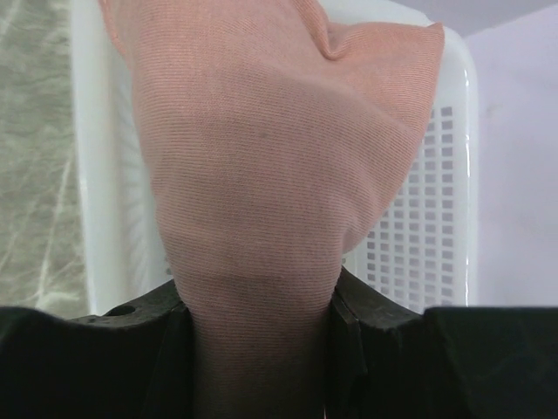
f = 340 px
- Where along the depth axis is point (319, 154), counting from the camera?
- Approximately 8.8 centimetres.
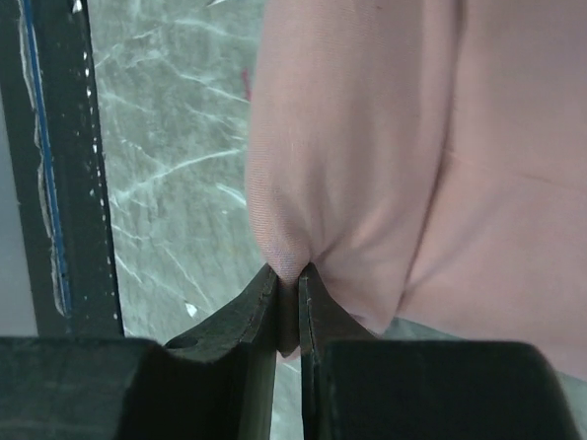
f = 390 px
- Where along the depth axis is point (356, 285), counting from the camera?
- Approximately 14.6 centimetres.
